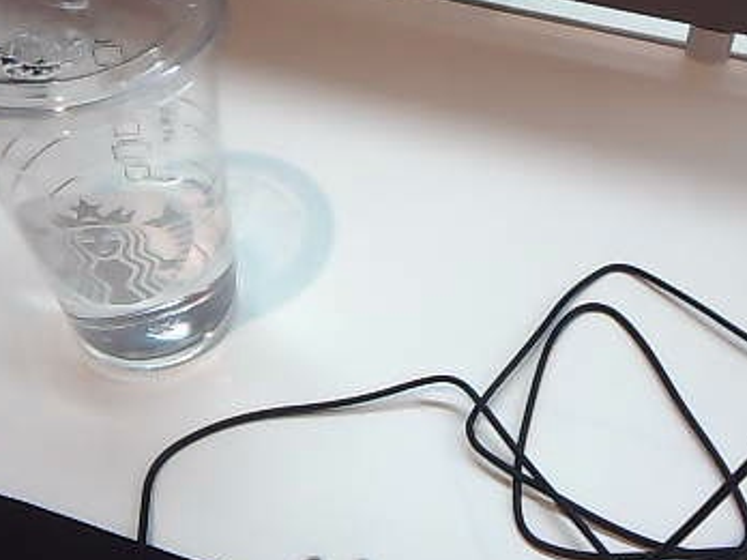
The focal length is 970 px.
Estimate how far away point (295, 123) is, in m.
0.481
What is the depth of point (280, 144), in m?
0.471
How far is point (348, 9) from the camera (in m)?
0.548
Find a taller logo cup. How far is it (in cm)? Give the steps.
Pixel: (99, 142)
Opposite edges: (5, 207), (214, 64)
Size in pixels = sqrt((214 - 5)**2 + (207 - 64)**2) = 253 px
Real size ~ 8.0 cm
Depth = focal length * real size / size in pixels = 970 * 8.0 / 253 = 30.7 cm
